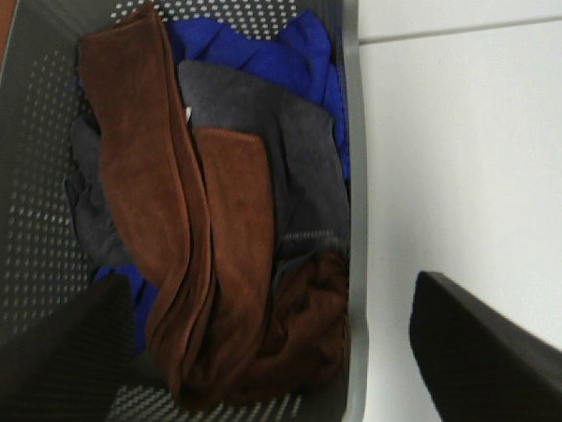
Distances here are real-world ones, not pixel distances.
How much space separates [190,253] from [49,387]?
299 millimetres

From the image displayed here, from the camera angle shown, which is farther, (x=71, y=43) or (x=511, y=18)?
(x=511, y=18)

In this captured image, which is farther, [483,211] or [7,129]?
[483,211]

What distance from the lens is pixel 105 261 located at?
43.0cm

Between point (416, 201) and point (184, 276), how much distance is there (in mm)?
238

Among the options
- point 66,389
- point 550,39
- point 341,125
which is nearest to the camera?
point 66,389

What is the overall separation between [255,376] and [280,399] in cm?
2.8

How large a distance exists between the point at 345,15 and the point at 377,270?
0.251m

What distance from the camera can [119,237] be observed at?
1.379 feet

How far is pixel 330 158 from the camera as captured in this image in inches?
16.08

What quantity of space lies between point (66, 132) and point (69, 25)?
9.7 centimetres

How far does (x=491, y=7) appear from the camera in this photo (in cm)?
48.5

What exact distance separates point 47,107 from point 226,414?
295 mm

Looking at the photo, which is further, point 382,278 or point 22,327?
point 382,278

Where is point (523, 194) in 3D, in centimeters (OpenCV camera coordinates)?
(23.0, -1.6, 44.9)

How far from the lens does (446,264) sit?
449 millimetres

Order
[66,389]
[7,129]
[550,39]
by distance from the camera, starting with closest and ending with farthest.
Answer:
[66,389] < [7,129] < [550,39]

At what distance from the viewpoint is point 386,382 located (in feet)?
1.444

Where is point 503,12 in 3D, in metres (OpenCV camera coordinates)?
(0.233, -0.208, 0.482)

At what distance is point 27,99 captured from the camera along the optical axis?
0.378 m

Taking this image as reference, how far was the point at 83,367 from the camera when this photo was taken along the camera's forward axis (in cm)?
9.4

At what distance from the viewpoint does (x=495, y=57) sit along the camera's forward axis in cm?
47.5

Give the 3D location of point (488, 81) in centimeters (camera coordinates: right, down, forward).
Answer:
(21.1, -13.2, 47.2)
